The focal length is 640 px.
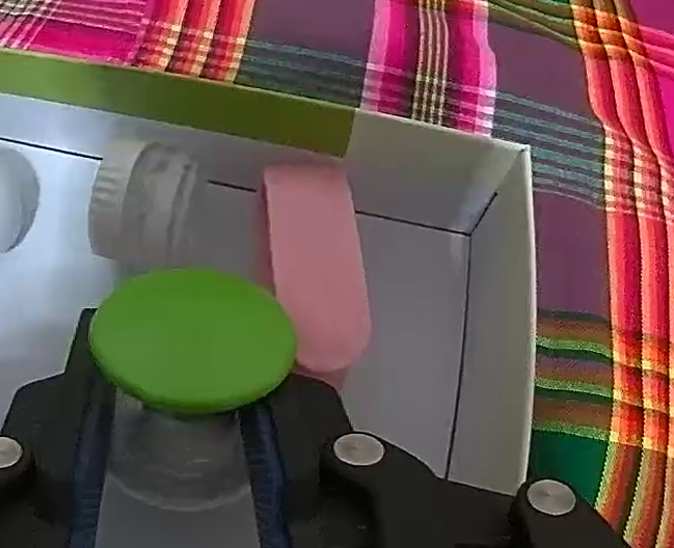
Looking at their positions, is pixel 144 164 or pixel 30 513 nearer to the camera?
pixel 30 513

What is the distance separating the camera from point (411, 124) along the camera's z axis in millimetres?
127

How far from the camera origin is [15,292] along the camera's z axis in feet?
0.435

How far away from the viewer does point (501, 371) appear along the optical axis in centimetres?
11.9

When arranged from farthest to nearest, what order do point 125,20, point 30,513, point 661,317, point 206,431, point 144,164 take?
point 125,20 → point 661,317 → point 144,164 → point 206,431 → point 30,513

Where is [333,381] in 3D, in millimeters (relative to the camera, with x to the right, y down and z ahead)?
(0, 20, 117)

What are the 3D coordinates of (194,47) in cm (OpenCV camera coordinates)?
(-4.1, -6.7, 17.6)

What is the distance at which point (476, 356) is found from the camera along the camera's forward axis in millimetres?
135

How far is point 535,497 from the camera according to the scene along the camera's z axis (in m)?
0.080

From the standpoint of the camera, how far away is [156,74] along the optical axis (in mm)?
123

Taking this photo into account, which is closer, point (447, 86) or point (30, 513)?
point (30, 513)

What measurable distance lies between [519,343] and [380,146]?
50mm

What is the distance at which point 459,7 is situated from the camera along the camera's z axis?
20.1 cm

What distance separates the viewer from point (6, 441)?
0.249ft

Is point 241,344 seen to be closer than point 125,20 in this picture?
Yes

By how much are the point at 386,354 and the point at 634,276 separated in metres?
0.075

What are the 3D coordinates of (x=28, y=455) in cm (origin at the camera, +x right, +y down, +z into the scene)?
(-3.9, 2.5, 7.5)

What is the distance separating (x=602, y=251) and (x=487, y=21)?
0.088 metres

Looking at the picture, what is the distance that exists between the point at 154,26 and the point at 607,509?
18.2 centimetres

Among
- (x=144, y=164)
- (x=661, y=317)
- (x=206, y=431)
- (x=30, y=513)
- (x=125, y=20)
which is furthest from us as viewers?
(x=125, y=20)

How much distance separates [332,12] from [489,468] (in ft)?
0.469

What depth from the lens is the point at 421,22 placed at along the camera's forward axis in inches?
7.62
